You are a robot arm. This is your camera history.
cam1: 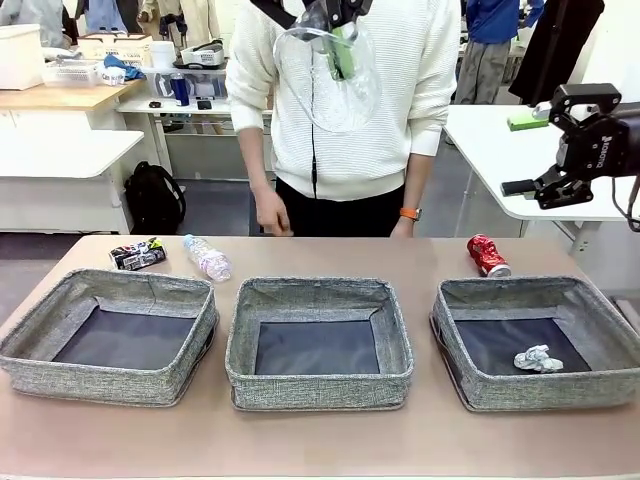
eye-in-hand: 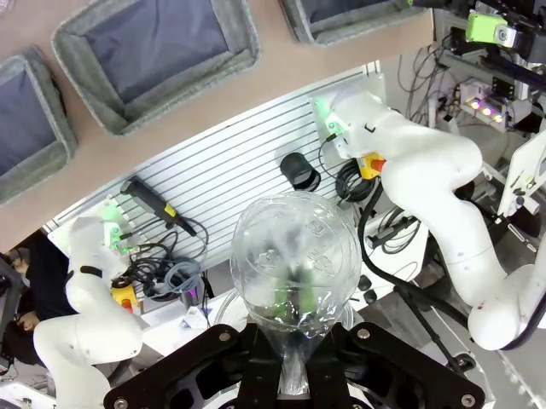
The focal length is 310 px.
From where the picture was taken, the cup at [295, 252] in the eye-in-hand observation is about 12.1 cm away.
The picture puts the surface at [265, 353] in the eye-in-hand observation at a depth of 9.8 cm.
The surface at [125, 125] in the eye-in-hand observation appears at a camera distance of 47.3 cm.
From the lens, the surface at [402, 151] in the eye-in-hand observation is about 62.5 cm away.
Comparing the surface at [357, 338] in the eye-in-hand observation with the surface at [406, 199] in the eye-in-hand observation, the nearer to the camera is the surface at [357, 338] in the eye-in-hand observation.
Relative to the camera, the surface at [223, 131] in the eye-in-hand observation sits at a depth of 76.4 cm.
